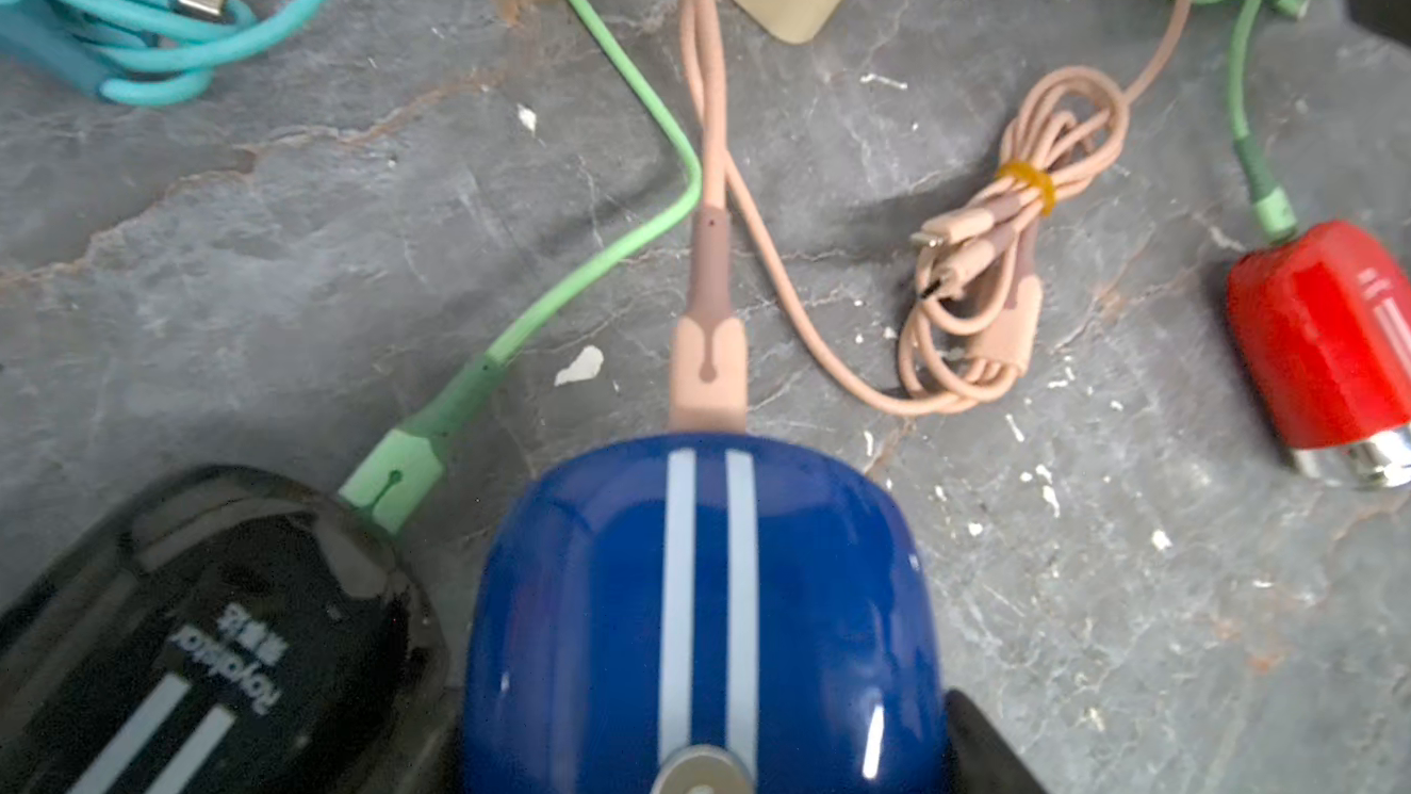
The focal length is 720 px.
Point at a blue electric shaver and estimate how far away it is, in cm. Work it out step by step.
Position in the image: (703, 616)
Edges: (465, 686), (940, 686)
Apparent size = 940 − 465 = 475 px
Physical size ≈ 5.2 cm
Depth = focal length × physical size / apparent size = 720 × 5.2 / 475 = 7.9 cm
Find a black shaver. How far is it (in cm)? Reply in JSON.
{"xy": [131, 682], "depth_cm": 9.0}
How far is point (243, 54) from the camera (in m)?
0.123
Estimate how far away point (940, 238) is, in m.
0.163
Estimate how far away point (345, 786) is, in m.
0.100
